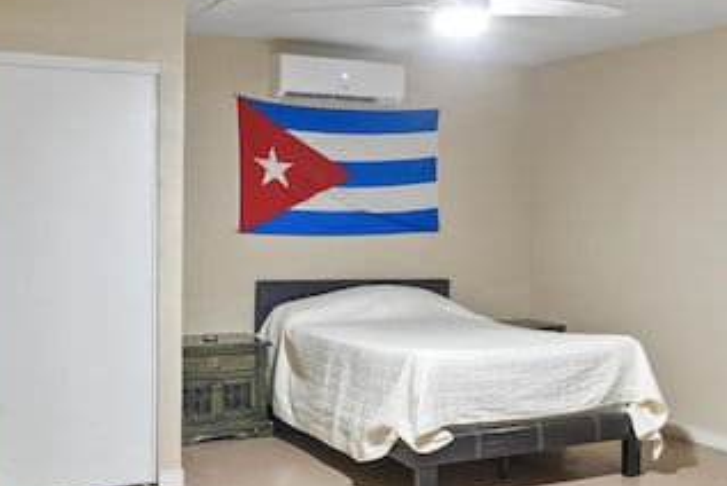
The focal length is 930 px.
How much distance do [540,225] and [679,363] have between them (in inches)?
59.3

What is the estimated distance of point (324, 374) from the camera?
16.0 feet

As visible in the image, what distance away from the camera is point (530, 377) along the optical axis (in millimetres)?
4385

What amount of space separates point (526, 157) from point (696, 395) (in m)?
2.11

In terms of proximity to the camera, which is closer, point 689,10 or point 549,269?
point 689,10

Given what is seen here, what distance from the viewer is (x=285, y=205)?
19.3 ft

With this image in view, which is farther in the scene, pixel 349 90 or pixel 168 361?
pixel 349 90

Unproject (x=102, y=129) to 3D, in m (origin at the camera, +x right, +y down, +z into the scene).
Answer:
(-1.19, -0.52, 4.16)

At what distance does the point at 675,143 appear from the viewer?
556 cm

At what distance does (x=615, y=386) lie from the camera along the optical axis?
182 inches

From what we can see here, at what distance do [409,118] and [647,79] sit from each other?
155 centimetres

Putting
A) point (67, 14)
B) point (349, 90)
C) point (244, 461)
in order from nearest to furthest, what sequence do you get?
1. point (67, 14)
2. point (244, 461)
3. point (349, 90)

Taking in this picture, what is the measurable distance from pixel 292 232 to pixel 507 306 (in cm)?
176

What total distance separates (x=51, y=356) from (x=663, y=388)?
3601 millimetres

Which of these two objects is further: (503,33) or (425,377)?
(503,33)

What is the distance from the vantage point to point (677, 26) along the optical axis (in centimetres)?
523

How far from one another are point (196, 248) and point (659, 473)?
290 centimetres

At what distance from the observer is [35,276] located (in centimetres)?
408

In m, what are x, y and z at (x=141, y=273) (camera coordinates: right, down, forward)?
(-1.03, 0.14, 4.28)

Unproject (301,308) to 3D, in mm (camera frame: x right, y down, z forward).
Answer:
(-373, 389, 5591)

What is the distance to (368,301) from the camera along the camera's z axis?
5.74 meters

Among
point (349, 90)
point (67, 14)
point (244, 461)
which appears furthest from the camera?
point (349, 90)

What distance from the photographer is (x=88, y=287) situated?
4.18 meters
